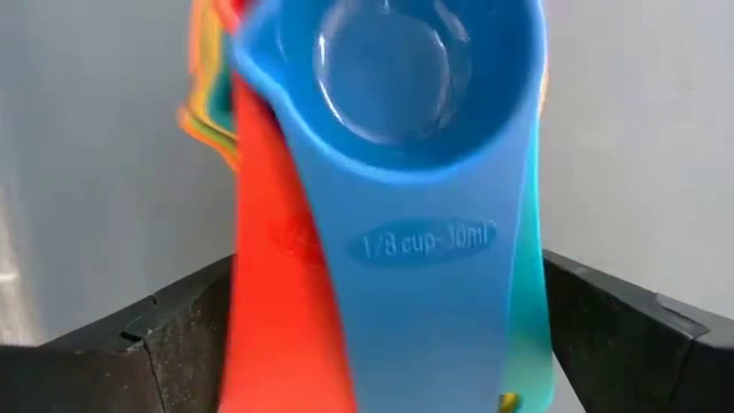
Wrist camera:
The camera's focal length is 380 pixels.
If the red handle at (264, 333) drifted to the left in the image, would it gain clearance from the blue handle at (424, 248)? yes
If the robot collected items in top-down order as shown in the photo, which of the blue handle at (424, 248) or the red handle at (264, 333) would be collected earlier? the blue handle
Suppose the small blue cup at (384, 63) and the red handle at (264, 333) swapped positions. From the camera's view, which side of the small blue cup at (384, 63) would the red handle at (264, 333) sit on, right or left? right
